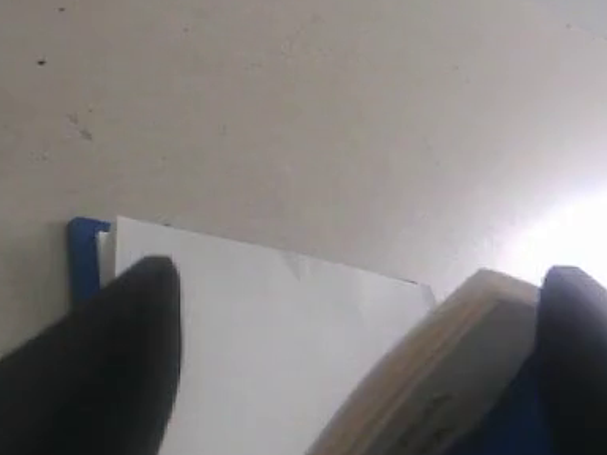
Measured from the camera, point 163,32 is 36.1 cm away.
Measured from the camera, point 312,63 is 44.3 cm away.
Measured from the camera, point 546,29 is 87.8 cm away.
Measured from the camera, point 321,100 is 42.8 cm away.
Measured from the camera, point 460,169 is 50.6 cm away.
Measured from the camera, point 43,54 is 30.1 cm away.
